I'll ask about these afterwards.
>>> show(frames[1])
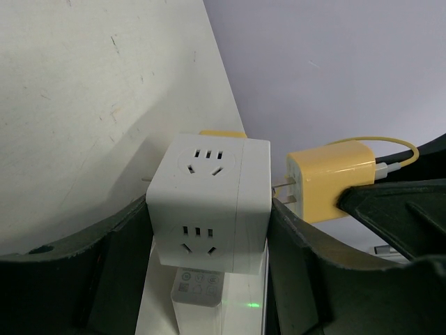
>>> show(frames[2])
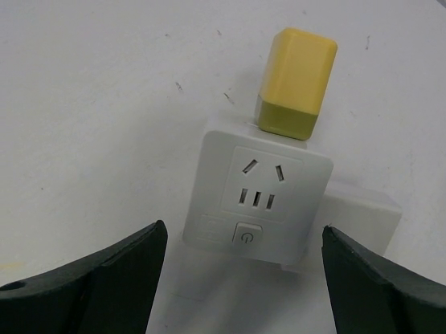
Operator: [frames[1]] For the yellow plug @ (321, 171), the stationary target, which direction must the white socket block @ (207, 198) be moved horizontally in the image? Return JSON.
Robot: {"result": "right"}
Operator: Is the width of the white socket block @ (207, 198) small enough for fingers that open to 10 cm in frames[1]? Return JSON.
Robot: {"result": true}
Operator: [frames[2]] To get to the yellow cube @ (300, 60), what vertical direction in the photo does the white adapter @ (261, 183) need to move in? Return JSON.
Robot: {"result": "up"}
